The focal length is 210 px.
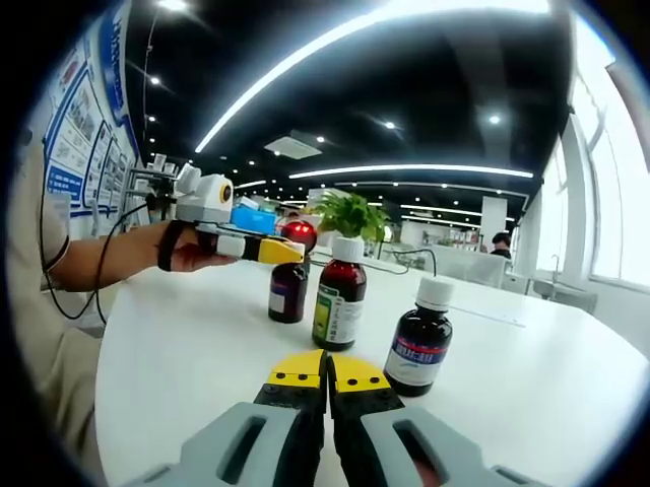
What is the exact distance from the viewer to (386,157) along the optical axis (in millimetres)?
3934

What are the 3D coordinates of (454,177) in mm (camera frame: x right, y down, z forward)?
(2666, -1606, 4033)

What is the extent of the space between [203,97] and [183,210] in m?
3.738

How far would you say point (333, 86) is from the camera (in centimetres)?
225.9

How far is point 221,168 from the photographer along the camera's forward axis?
5.010 m

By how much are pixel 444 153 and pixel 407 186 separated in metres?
1.554

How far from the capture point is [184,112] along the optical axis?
262.0 centimetres

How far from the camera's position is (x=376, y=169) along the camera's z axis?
178.57 inches

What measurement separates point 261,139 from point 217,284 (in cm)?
442.4

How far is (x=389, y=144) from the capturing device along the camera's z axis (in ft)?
11.359

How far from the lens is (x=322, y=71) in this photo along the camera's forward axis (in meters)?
1.976

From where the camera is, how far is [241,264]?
0.532m

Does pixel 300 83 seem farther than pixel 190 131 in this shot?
No

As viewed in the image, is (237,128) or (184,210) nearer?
(184,210)

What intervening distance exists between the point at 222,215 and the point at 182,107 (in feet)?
13.777

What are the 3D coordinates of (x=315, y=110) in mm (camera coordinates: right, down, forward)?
(-296, -2179, 2834)

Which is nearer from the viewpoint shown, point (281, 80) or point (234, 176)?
point (281, 80)
